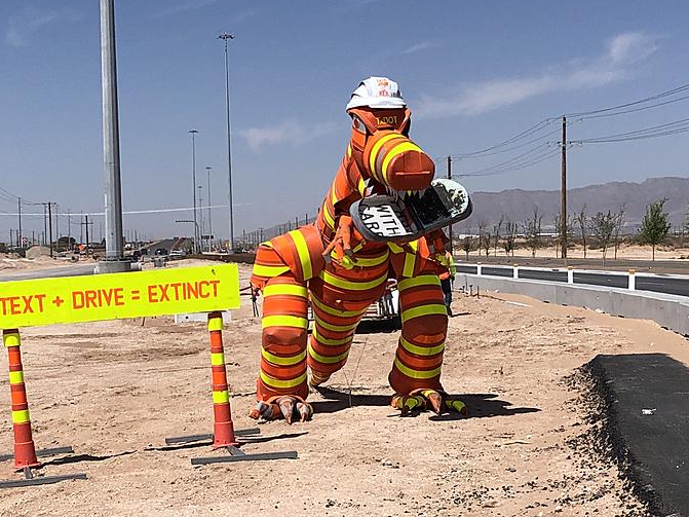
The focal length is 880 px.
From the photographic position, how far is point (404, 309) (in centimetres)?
847

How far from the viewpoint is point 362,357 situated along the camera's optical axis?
13832 millimetres

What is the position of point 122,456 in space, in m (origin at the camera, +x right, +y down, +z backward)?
(-1.77, 1.58, -7.00)

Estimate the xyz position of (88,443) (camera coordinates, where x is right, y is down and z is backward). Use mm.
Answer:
(-2221, 1606, -7614)

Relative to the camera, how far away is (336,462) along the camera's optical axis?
261 inches

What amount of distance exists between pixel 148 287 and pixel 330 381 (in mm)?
4427

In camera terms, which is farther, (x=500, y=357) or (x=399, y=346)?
(x=500, y=357)

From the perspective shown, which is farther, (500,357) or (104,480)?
(500,357)

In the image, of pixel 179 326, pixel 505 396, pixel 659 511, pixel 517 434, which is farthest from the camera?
pixel 179 326

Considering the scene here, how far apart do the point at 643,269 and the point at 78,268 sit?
1554 inches

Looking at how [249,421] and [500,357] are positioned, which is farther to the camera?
[500,357]

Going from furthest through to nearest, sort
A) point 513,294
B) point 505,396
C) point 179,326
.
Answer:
point 513,294
point 179,326
point 505,396

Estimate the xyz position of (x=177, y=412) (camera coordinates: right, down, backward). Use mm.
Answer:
(-1710, 1574, -8985)

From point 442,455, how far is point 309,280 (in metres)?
2.35

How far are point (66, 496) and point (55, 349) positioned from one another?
9.92 meters

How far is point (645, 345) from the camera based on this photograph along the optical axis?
12.7 m

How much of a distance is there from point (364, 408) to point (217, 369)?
2.43 metres

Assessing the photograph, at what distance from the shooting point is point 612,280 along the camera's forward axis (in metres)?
32.6

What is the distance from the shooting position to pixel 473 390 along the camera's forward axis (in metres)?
10.1

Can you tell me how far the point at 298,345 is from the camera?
826cm

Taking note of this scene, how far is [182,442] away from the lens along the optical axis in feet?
24.3

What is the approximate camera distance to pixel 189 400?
31.9 feet

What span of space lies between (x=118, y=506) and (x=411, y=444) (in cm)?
257
